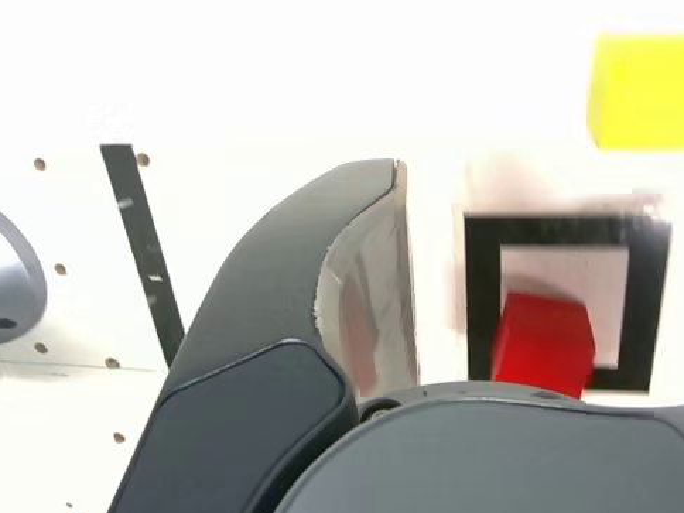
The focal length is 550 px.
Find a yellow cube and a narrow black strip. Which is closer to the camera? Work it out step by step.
Yellow cube: at (655, 96), depth ≈ 19.7 cm
Narrow black strip: at (118, 156), depth ≈ 29.0 cm
Compare the depths: 19.7 < 29.0
Closer to the camera: yellow cube
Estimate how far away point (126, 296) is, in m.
0.328
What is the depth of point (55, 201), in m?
0.309
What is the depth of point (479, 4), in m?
0.232
